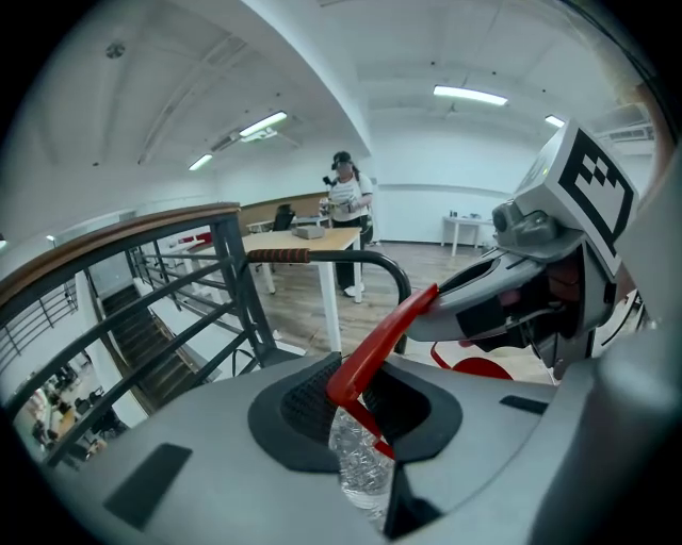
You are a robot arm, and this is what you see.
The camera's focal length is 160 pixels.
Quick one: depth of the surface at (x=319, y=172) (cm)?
Around 395.6 centimeters
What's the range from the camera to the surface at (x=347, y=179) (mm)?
Around 1590 millimeters
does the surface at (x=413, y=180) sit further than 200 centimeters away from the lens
Yes
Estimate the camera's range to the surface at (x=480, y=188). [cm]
Around 301.4 centimeters
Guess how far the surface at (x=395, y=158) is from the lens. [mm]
Around 3301 millimeters
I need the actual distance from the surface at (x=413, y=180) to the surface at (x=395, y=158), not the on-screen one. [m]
Around 0.690 meters
